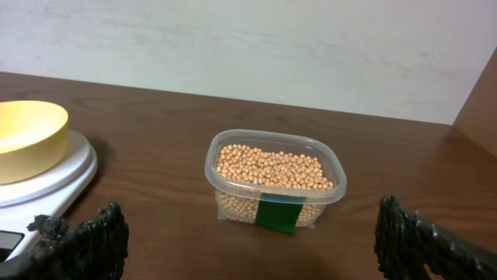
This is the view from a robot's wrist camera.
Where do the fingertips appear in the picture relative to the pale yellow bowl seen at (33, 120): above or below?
In the picture, the fingertips are below the pale yellow bowl seen at (33, 120).

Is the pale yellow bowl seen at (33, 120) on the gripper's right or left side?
From what I can see, left.

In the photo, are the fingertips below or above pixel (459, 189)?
The fingertips appear below pixel (459, 189) in the photo.

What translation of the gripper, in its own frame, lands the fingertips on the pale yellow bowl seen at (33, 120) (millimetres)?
Measured from the fingertips in the gripper's own frame, the pale yellow bowl seen at (33, 120) lies 270 millimetres left, 39 millimetres down and 223 millimetres forward.

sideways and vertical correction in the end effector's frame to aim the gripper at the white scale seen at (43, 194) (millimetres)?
The alignment correction needed for the white scale seen at (43, 194) in the gripper's frame is 218 millimetres left and 95 millimetres down.

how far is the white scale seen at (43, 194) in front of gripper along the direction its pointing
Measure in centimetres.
Roughly 14.5 centimetres ahead of the tips.

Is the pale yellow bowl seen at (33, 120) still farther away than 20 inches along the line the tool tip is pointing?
no

